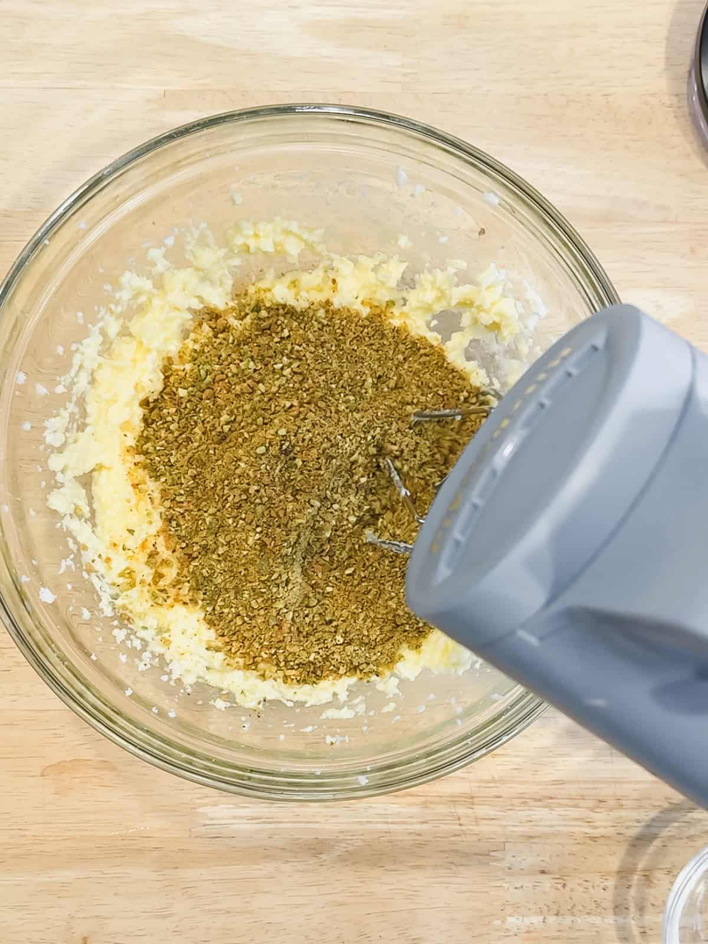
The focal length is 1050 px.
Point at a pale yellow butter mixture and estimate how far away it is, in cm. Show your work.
Location: (136, 377)
Edge pixels: (102, 608), (333, 257)
Apparent size = √((333 − 102)² + (608 − 257)²) = 420 px
Real size ≈ 14.7 cm
Distance from the camera = focal length × real size ÷ apparent size = 1050 × 14.7 ÷ 420 = 36.8 cm
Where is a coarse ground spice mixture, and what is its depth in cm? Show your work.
Location: (297, 481)
Edge pixels: (292, 682), (306, 309)
Apparent size = √((306 − 292)² + (682 − 309)²) = 373 px
Real size ≈ 12.8 cm
Distance from the camera = focal length × real size ÷ apparent size = 1050 × 12.8 ÷ 373 = 36.0 cm
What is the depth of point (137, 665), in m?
0.367
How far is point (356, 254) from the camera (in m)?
0.378
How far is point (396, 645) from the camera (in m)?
0.366
